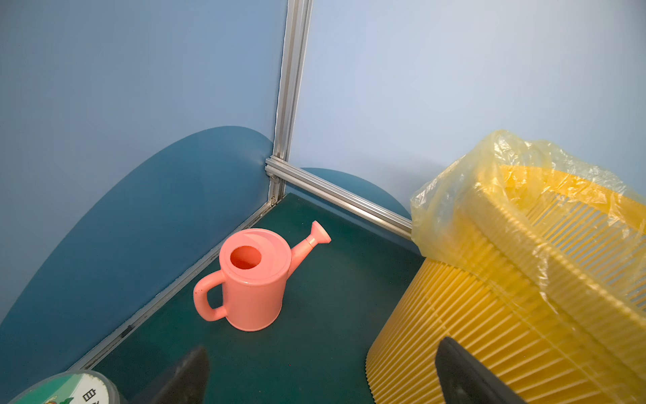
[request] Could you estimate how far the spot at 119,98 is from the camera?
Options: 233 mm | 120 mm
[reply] 233 mm
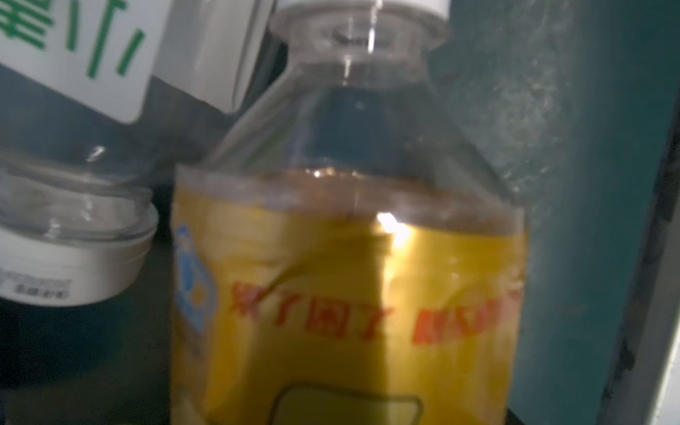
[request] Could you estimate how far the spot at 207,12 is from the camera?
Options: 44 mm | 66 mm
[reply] 66 mm
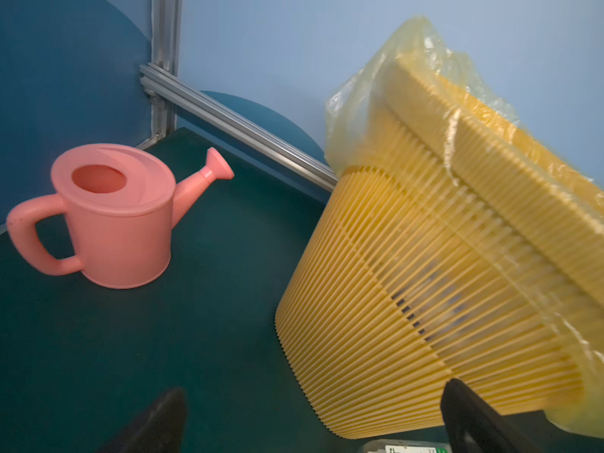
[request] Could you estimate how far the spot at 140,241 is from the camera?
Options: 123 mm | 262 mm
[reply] 262 mm
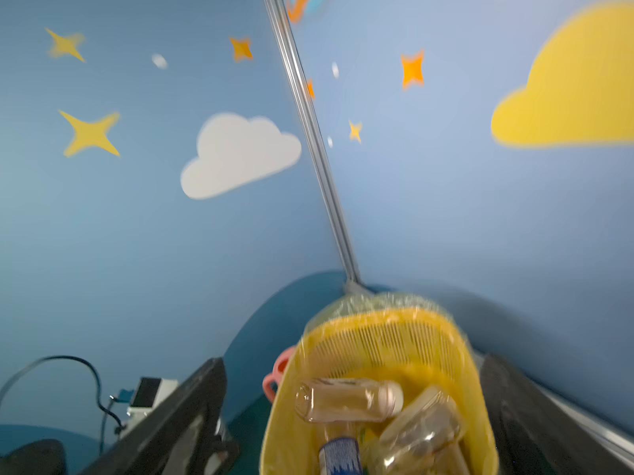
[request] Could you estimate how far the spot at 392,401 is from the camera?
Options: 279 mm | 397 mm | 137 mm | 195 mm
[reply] 397 mm
